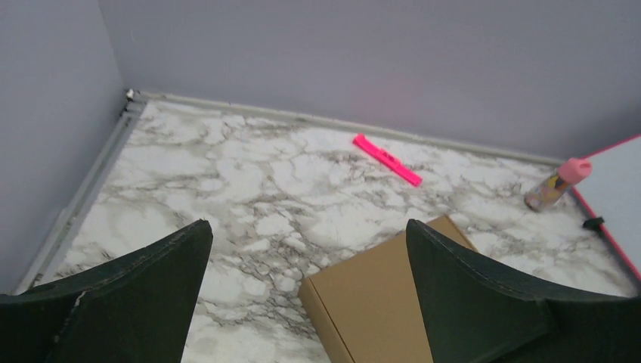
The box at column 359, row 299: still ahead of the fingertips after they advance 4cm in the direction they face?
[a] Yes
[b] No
[a]
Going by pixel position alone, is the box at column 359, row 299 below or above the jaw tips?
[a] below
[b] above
[a]
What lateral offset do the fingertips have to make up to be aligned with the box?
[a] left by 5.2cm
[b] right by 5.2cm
[b]
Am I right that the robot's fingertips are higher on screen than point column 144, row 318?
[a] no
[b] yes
[b]
